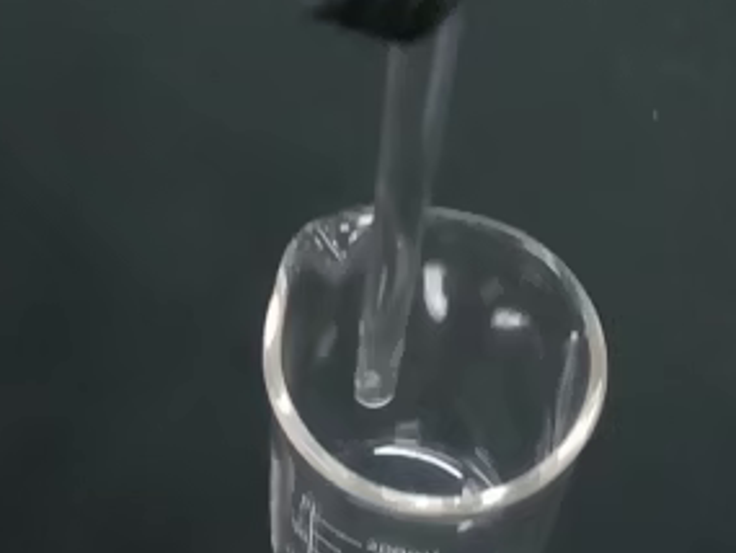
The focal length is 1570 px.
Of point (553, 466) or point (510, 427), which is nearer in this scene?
point (553, 466)

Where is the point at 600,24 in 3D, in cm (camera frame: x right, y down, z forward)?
(7.3, -7.9, 49.3)

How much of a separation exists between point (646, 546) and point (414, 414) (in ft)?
0.223

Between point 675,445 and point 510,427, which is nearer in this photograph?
point 510,427

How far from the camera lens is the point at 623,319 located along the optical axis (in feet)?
1.430

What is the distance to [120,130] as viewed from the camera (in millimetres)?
461

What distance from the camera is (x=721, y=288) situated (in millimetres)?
443

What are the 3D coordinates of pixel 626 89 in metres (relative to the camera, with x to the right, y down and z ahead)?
(0.078, -0.057, 0.480)

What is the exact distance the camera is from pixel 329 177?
0.456m

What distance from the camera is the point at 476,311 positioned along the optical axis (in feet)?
1.146

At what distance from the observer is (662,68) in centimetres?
48.5

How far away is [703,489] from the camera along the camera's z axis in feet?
1.345

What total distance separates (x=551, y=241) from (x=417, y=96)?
0.060 meters

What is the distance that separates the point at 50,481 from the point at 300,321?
0.101m

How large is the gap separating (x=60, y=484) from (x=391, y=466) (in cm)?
8.4

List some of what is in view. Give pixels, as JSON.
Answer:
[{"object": "glass rod", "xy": [398, 233]}, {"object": "clear beaker", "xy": [435, 425]}]

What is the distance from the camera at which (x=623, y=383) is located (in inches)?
16.74

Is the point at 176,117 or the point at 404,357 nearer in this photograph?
the point at 404,357
